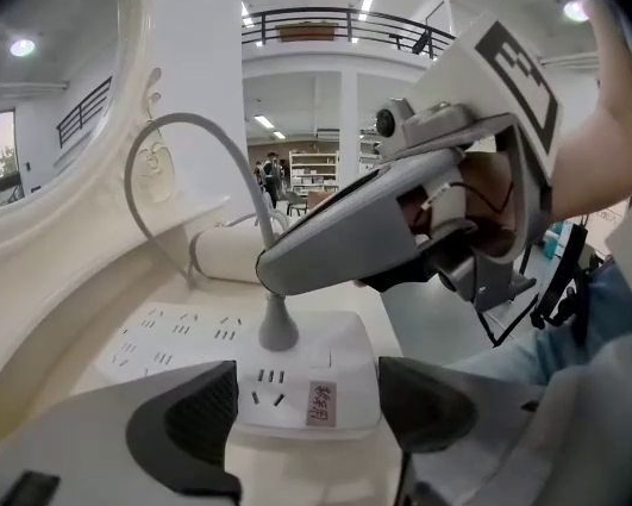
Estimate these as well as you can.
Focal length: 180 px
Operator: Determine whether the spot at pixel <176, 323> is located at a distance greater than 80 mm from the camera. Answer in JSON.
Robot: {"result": true}
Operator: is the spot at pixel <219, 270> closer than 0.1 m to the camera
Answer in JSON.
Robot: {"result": false}
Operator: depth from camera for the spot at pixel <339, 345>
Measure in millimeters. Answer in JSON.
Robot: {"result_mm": 115}
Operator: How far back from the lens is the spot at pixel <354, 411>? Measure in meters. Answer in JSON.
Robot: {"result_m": 0.074}
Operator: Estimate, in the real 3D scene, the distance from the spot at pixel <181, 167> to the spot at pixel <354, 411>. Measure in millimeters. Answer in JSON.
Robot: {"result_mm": 562}
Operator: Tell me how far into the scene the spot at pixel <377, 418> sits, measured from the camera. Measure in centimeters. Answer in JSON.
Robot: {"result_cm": 6.9}
